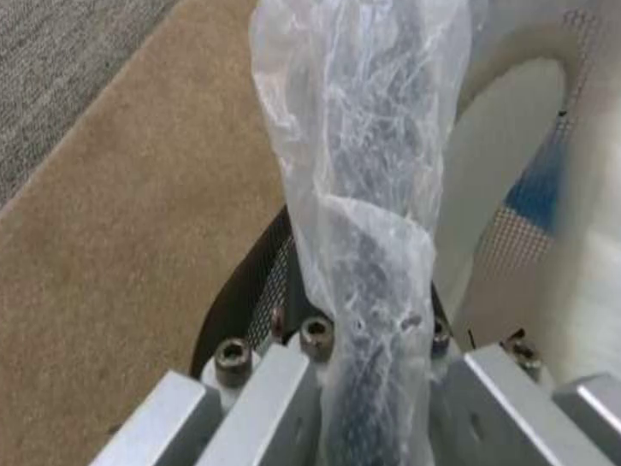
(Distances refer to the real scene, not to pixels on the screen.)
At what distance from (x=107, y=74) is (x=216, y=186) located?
0.539ft

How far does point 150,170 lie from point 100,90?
100 mm

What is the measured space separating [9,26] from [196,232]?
0.278 m

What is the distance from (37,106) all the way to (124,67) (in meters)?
0.100

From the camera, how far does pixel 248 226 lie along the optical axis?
0.462 meters

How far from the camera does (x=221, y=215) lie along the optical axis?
45.8 cm

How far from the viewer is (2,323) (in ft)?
1.125

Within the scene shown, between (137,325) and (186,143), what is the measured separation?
0.172m

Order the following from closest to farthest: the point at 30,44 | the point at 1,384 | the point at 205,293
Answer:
the point at 1,384
the point at 205,293
the point at 30,44

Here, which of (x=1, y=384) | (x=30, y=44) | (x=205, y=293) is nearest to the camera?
(x=1, y=384)

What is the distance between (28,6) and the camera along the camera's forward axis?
1.571ft

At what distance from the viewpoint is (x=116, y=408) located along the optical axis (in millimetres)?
348

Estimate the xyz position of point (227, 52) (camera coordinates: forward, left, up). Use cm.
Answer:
(55.8, 11.1, 18.2)

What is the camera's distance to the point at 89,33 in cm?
49.3

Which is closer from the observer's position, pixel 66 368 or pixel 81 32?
pixel 66 368

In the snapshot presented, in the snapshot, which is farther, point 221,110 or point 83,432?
point 221,110

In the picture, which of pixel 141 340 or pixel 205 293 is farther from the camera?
pixel 205 293

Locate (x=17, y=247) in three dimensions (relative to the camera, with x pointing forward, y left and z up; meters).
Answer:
(0.369, 0.265, -0.010)

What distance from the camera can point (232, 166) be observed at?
0.488 meters

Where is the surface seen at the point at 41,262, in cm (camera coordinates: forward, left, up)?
(37.2, 24.4, -2.0)

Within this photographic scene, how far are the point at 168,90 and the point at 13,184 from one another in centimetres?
18.2

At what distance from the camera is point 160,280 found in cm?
40.5

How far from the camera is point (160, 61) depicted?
512mm
